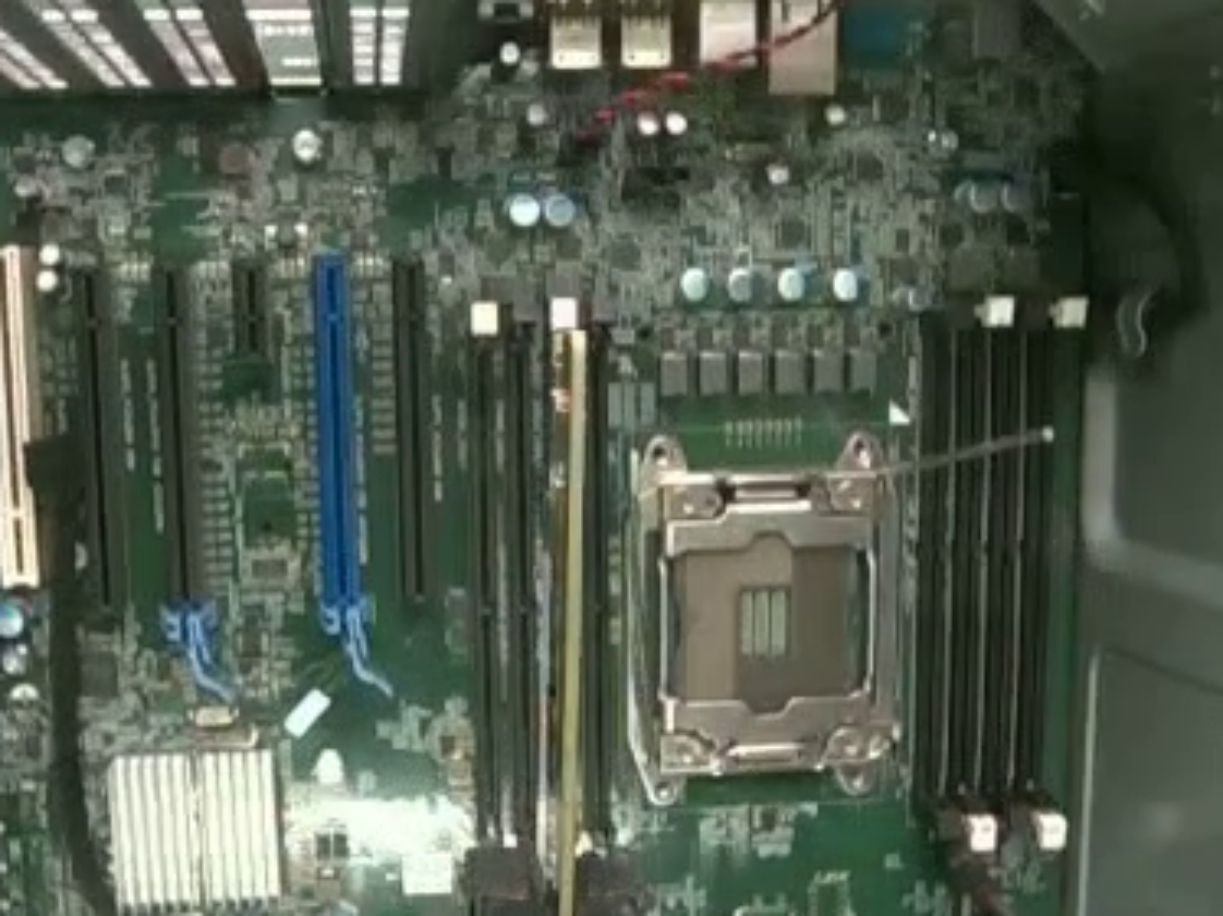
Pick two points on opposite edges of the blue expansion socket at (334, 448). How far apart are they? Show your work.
Physical span: about 11.0 cm
Endpoints: (316, 260), (358, 680)
Span in the image = sqrt((358 - 316)^2 + (680 - 260)^2) = 422 px
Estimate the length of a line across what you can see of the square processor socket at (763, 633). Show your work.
Physical span: about 8.5 cm
Endpoints: (761, 474), (766, 771)
Span in the image = sqrt((766 - 761)^2 + (771 - 474)^2) = 297 px
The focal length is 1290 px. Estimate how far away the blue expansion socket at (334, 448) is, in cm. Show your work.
Distance = focal length * physical span / span in the image = 1290 * 11.0 / 422 = 33.6 cm
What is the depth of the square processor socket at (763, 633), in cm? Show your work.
Distance = focal length * physical span / span in the image = 1290 * 8.5 / 297 = 36.9 cm
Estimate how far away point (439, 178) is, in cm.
34.4
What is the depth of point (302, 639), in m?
0.35
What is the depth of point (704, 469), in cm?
35.7
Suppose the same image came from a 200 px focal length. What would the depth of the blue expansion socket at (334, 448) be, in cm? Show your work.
Distance = focal length * physical span / span in the image = 200 * 11.0 / 422 = 5.2 cm
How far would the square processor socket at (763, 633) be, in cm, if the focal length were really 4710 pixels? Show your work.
Distance = focal length * physical span / span in the image = 4710 * 8.5 / 297 = 134.8 cm
